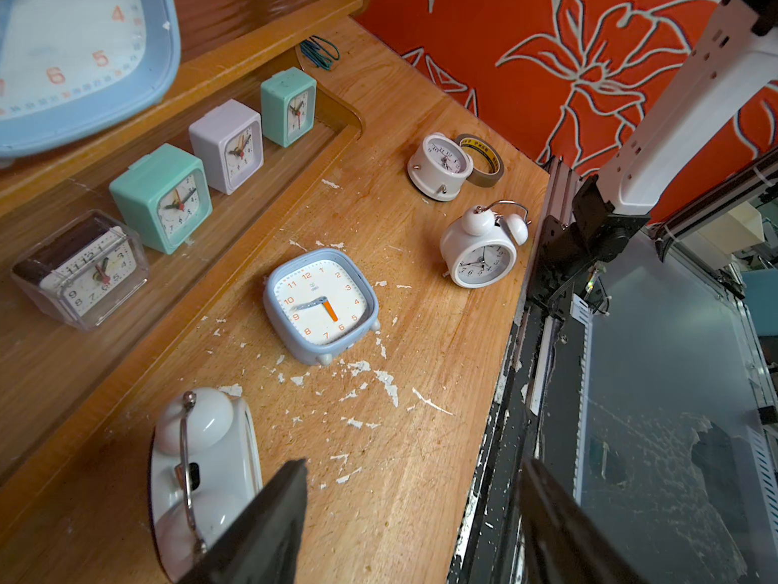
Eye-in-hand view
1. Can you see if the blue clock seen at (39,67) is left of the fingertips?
Yes
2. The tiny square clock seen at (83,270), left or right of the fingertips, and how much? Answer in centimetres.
20.8cm left
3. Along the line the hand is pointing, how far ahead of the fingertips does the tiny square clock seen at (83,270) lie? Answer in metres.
Approx. 0.134m
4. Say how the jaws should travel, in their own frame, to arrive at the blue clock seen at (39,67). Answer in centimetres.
15.0cm left, 9.9cm up, 9.7cm forward
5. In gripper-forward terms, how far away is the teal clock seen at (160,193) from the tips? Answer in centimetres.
Approx. 18.8cm
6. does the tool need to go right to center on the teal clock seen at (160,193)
No
